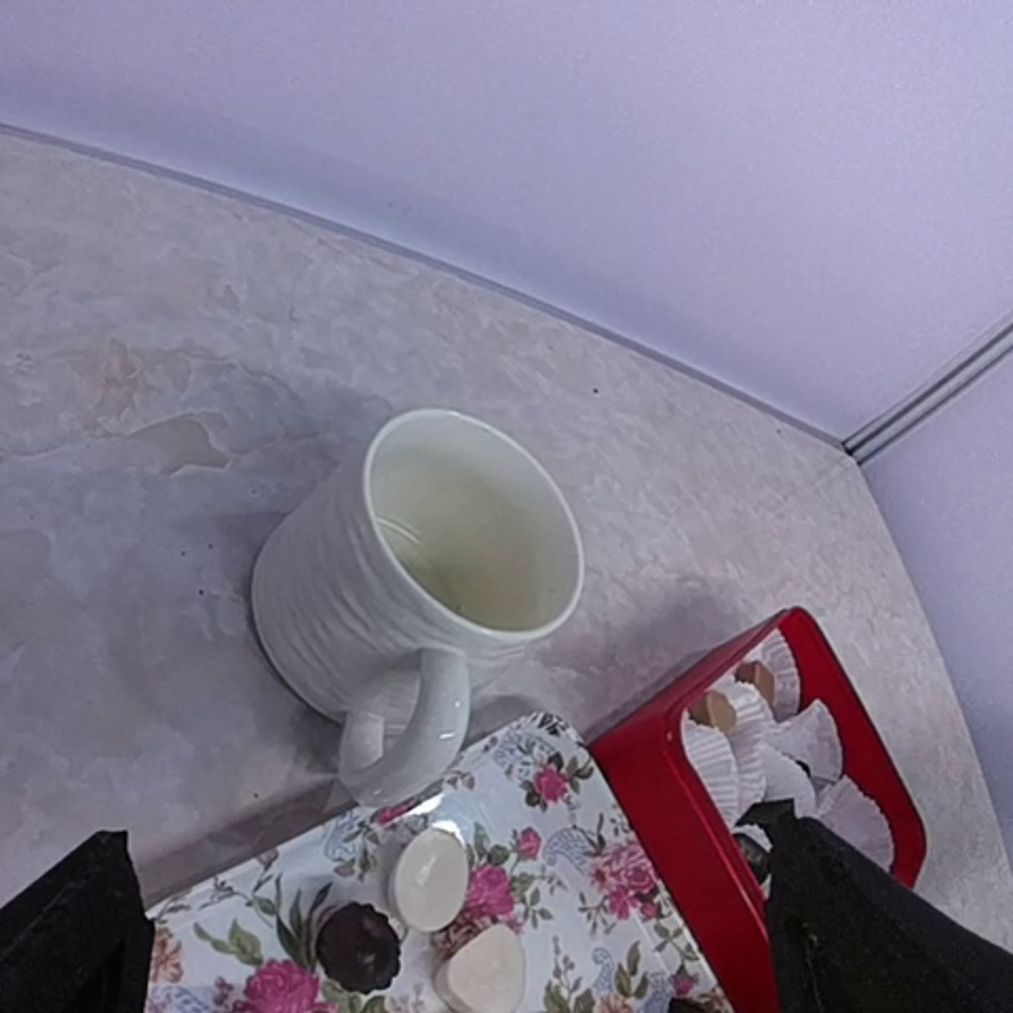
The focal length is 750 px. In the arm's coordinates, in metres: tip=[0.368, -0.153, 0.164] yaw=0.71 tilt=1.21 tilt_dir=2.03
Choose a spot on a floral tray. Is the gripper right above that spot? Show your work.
Floral tray: pixel (562, 874)
Where the gripper would land: (185, 940)
Error right in the picture: about 0.152 m
Error up in the picture: about 0.039 m
Picture right, in the arm's axes = (cos(yaw), sin(yaw)) = (cos(0.71), sin(0.71)) = (0.758, 0.652)
Picture up, in the arm's axes = (-sin(yaw), cos(yaw)) = (-0.652, 0.758)
Move = error right * picture right + error up * picture up = 0.152 * (0.758, 0.652) + 0.039 * (-0.652, 0.758) = (0.090, 0.129) m
Target = tip + move = (0.368, -0.153) + (0.090, 0.129) = (0.458, -0.024) m
Length of the move = sqrt(0.090^2 + 0.129^2) = 0.157 m
Lined up (within 0.02 m)? 0.157 >= 0.02, so no
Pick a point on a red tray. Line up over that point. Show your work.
Red tray: pixel (661, 792)
Where the gripper would land: (185, 940)
Error right in the picture: about 0.179 m
Error up in the picture: about 0.067 m
Picture right, in the arm's axes = (cos(yaw), sin(yaw)) = (cos(0.71), sin(0.71)) = (0.758, 0.652)
Picture up, in the arm's axes = (-sin(yaw), cos(yaw)) = (-0.652, 0.758)
Move = error right * picture right + error up * picture up = 0.179 * (0.758, 0.652) + 0.067 * (-0.652, 0.758) = (0.092, 0.167) m
Target = tip + move = (0.368, -0.153) + (0.092, 0.167) = (0.460, 0.014) m
Length of the move = sqrt(0.092^2 + 0.167^2) = 0.191 m
Lined up before the move (within 0.02 m)? 0.191 >= 0.02, so no
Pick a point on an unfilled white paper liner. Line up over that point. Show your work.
Unfilled white paper liner: pixel (849, 811)
Where the gripper would land: (185, 940)
Error right in the picture: about 0.373 m
Error up in the picture: about 0.074 m
Picture right, in the arm's axes = (cos(yaw), sin(yaw)) = (cos(0.71), sin(0.71)) = (0.758, 0.652)
Picture up, in the arm's axes = (-sin(yaw), cos(yaw)) = (-0.652, 0.758)
Move = error right * picture right + error up * picture up = 0.373 * (0.758, 0.652) + 0.074 * (-0.652, 0.758) = (0.234, 0.299) m
Target = tip + move = (0.368, -0.153) + (0.234, 0.299) = (0.602, 0.146) m
Length of the move = sqrt(0.234^2 + 0.299^2) = 0.380 m
Lined up before the move (within 0.02 m)? 0.380 >= 0.02, so no
